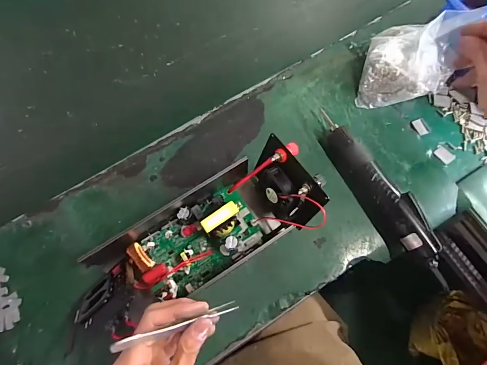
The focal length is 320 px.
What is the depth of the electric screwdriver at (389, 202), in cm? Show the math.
Edges: (344, 129), (445, 290)
Actual size across the line of sight ≈ 25.1 cm
Apparent size = sqrt((445 - 344)^2 + (290 - 129)^2) = 190 px
Distance = focal length * actual size / apparent size = 320 * 25.1 / 190 = 42.3 cm
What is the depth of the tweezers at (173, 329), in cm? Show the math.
Edges: (109, 350), (238, 306)
Actual size across the line of sight ≈ 12.2 cm
Apparent size = sqrt((238 - 109)^2 + (350 - 306)^2) = 136 px
Distance = focal length * actual size / apparent size = 320 * 12.2 / 136 = 28.7 cm
